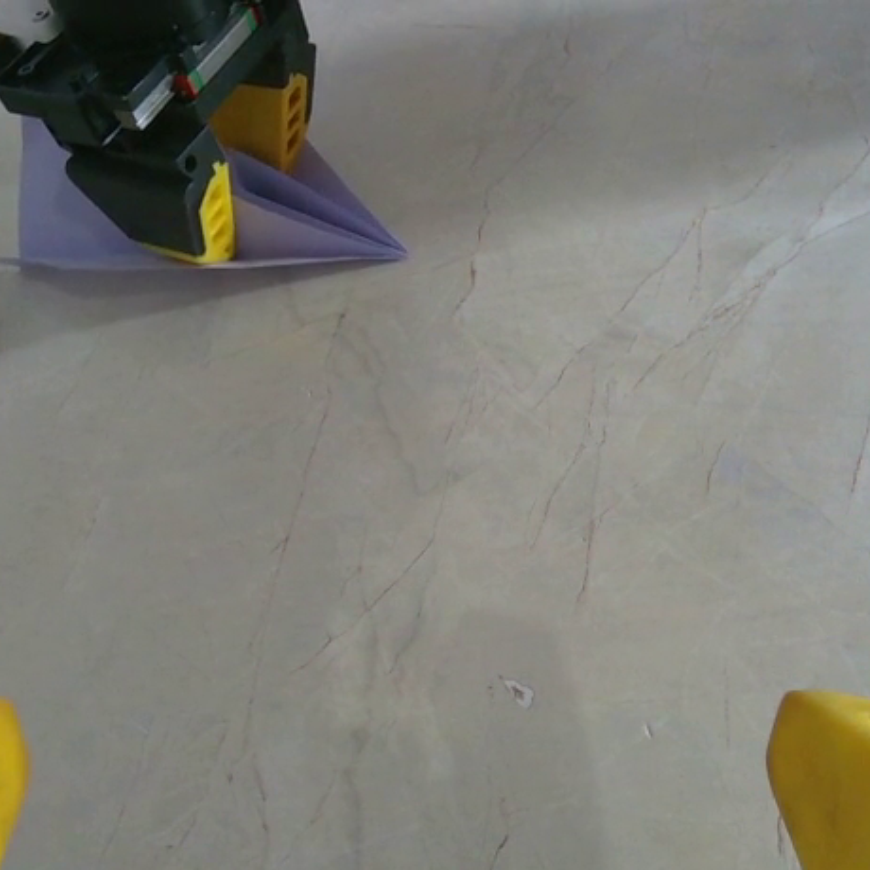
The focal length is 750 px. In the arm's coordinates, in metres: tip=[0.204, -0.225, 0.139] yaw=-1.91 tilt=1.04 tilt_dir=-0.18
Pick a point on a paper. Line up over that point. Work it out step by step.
Paper: pixel (305, 218)
Where the gripper would land: (513, 832)
Offset right in the picture: about -0.061 m
Offset up in the picture: about 0.228 m
Picture right, in the arm's axes = (cos(yaw), sin(yaw)) = (cos(-1.91), sin(-1.91)) = (-0.333, -0.943)
Picture up, in the arm's axes = (-sin(yaw), cos(yaw)) = (0.943, -0.333)
Move = offset right * picture right + offset up * picture up = -0.061 * (-0.333, -0.943) + 0.228 * (0.943, -0.333) = (0.235, -0.018) m
Goal = tip + move = (0.204, -0.225) + (0.235, -0.018) = (0.439, -0.243) m
Length of the move = sqrt(0.235^2 + (-0.018)^2) = 0.236 m
Lined up to begin with (within 0.02 m)? 0.236 >= 0.02, so no
